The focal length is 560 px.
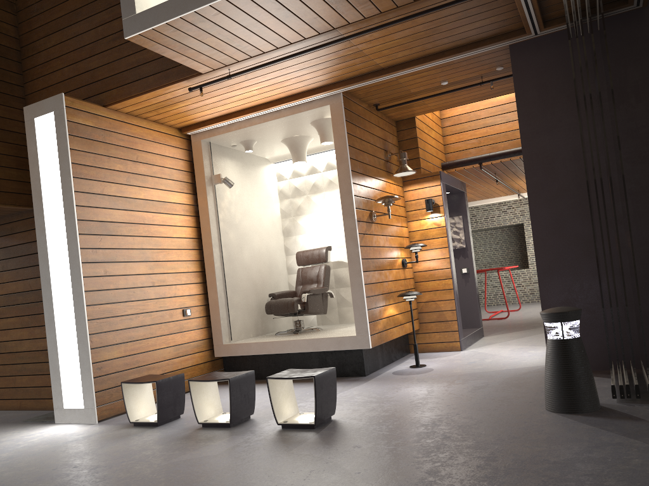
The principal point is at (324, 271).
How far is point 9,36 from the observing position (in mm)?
6107

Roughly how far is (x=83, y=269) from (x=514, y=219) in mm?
11545

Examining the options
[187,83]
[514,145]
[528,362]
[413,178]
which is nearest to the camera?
[187,83]

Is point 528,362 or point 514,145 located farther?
point 514,145

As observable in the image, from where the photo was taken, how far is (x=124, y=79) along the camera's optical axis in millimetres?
5523

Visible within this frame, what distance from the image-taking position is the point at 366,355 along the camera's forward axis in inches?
240

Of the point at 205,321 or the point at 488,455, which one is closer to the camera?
the point at 488,455

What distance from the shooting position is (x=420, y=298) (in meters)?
7.33

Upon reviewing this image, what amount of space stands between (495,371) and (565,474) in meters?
2.87

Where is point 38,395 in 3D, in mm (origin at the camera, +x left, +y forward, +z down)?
(3168, 6229, 1387)

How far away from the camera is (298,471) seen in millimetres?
3159

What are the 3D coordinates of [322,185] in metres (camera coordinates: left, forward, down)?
(0.03, 7.87, -1.20)

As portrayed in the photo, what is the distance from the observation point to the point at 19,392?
6.38 metres

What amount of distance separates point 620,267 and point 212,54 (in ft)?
11.9

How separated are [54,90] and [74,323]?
2.58 meters

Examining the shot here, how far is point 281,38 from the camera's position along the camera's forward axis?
4.56m

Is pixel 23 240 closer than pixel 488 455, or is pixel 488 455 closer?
pixel 488 455

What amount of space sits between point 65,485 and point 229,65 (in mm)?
3581

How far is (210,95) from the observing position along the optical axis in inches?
223

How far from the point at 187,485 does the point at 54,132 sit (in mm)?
3740

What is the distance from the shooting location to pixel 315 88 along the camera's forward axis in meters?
5.80

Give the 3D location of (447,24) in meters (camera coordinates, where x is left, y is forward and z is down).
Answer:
(-1.02, 4.65, -2.05)

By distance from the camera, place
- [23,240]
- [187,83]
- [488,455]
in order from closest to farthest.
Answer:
[488,455] < [187,83] < [23,240]
